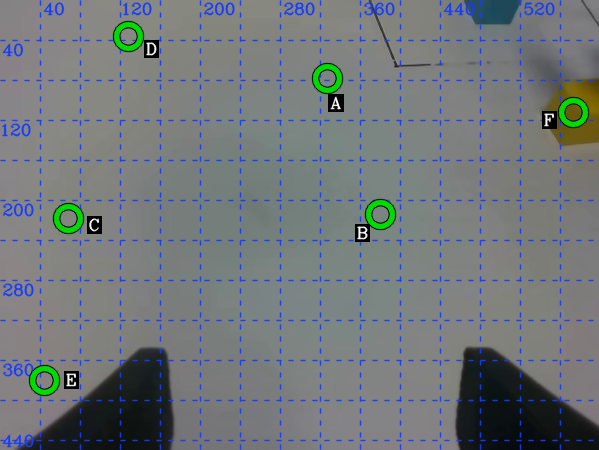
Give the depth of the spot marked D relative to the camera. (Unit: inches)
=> About 20.1 inches from the camera.
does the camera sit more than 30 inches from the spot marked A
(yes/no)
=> no
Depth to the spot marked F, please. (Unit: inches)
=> I'd say 18.4 inches.
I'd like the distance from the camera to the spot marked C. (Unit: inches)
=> Somewhere near 15.5 inches.
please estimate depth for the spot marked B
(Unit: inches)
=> It's 16.7 inches away.
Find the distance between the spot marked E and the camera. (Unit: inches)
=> About 12.9 inches from the camera.
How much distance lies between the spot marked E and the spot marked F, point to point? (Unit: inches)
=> About 17.1 inches.
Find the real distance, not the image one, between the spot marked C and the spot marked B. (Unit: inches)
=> Just about 8.7 inches.
